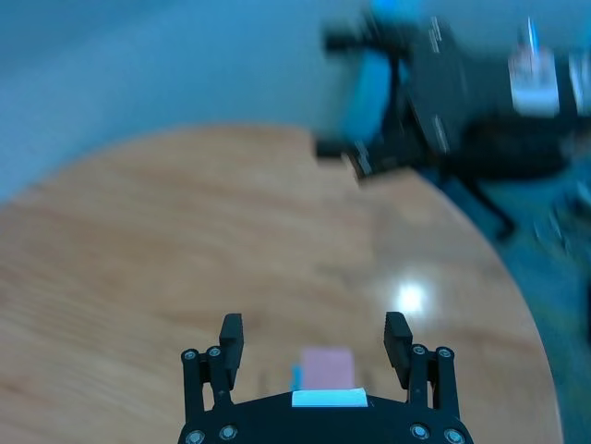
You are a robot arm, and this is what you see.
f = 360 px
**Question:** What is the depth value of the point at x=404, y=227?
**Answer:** 40.2 centimeters

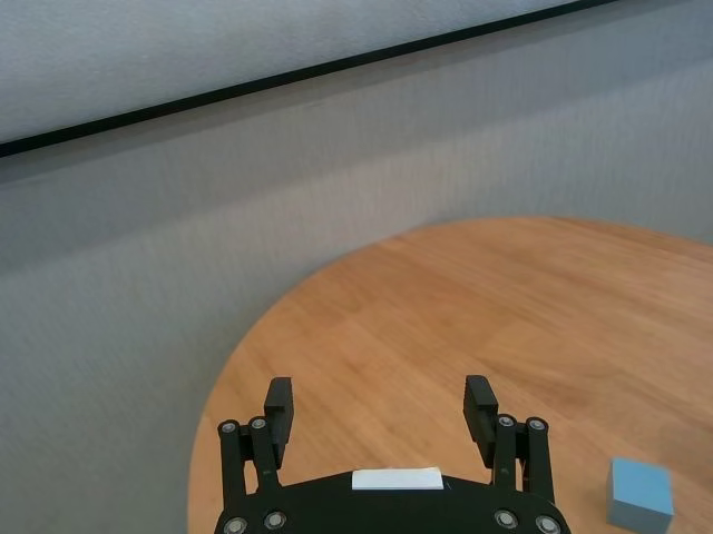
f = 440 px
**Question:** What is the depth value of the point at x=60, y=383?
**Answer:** 54.9 centimeters

